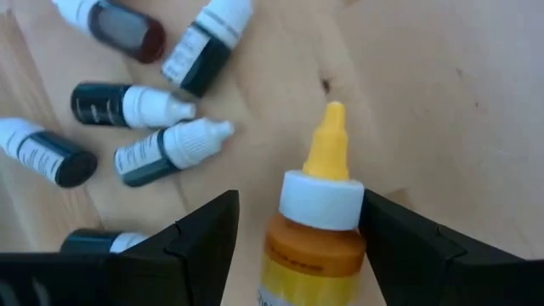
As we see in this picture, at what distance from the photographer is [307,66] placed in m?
0.11

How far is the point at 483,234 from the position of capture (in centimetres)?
10.5

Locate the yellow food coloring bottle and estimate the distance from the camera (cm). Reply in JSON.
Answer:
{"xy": [316, 223], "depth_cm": 8.4}

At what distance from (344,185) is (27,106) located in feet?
0.51

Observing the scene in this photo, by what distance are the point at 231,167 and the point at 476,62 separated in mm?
103

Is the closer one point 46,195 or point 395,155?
point 395,155

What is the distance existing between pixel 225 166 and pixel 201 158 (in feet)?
0.04

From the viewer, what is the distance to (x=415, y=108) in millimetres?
105

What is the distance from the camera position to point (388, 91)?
0.349 ft

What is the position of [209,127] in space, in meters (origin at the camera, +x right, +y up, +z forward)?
(-0.025, 0.011, 0.106)

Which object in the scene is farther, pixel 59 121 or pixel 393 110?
pixel 59 121

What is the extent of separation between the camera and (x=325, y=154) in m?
0.09

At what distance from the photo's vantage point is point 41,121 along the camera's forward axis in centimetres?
13.3

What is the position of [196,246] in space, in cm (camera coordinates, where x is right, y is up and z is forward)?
(-1.8, -2.1, 6.4)

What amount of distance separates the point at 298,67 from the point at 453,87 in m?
0.06

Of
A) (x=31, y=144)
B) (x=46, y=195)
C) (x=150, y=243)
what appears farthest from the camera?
(x=46, y=195)

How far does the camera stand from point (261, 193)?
118mm

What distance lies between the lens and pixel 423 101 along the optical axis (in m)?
0.10
